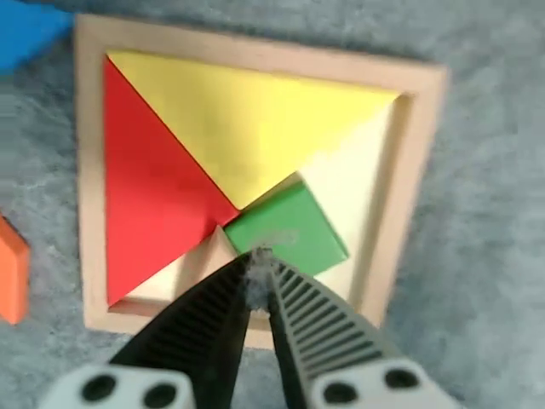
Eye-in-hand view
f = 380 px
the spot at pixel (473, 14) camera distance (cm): 13.3
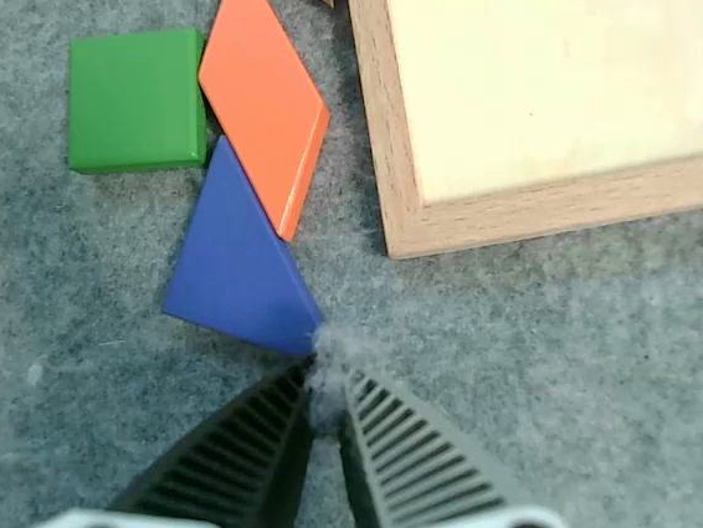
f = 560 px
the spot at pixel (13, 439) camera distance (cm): 15.0
